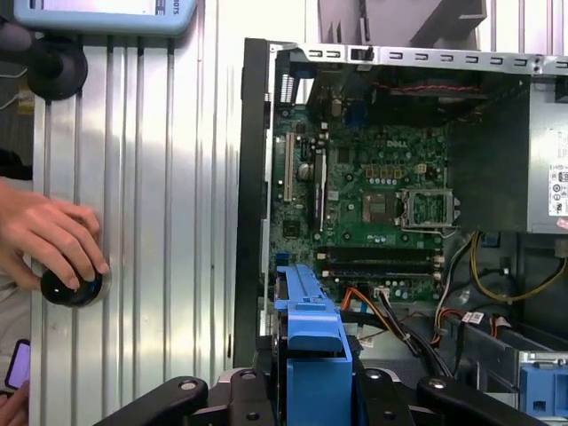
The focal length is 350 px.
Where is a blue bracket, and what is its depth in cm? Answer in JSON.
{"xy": [318, 376], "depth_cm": 11.5}
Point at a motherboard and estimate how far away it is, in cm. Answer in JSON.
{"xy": [361, 203], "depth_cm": 44.9}
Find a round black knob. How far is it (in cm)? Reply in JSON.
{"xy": [56, 292], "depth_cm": 40.1}
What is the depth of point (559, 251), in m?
0.381
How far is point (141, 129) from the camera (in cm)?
46.6
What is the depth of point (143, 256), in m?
0.461
